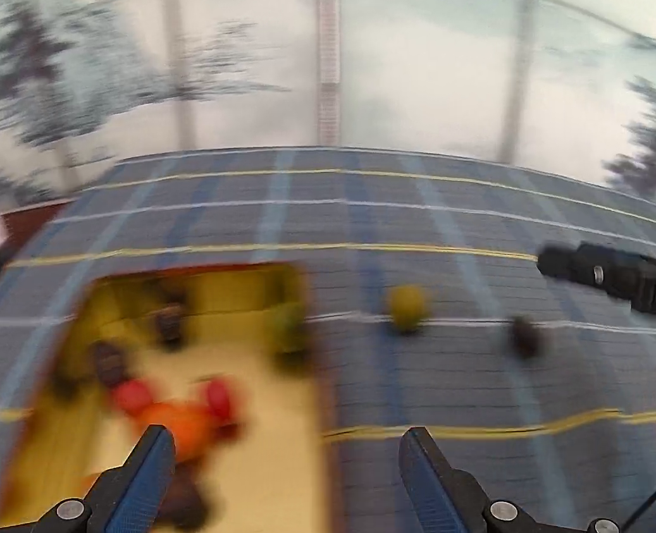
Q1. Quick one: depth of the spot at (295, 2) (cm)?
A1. Looks like 80.3 centimeters.

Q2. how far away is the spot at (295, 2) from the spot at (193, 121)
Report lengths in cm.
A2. Roughly 50.1 centimeters in a straight line.

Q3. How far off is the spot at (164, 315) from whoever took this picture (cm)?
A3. Close to 28.0 centimeters.

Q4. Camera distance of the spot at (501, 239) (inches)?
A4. Around 17.3 inches.

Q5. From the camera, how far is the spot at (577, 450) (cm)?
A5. Somewhere near 21.4 centimeters.

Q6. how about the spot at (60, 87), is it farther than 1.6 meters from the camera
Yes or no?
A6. No

